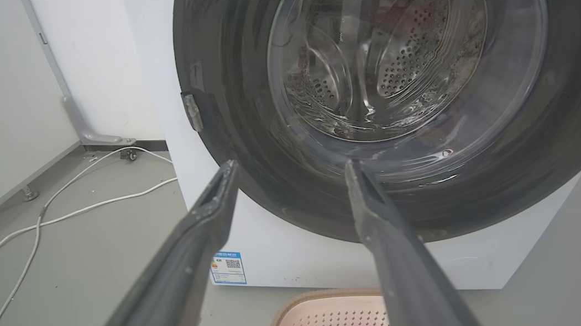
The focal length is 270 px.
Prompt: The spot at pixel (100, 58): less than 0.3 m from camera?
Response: No

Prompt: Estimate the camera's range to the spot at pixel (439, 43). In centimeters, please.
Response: ~32.8 cm

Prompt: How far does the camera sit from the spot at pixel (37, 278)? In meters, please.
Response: ~0.679 m

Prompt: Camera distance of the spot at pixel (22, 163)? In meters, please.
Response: ~0.866 m

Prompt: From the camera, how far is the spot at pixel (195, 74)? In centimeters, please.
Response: ~28.9 cm

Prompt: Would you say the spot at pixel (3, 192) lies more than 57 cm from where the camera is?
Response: Yes

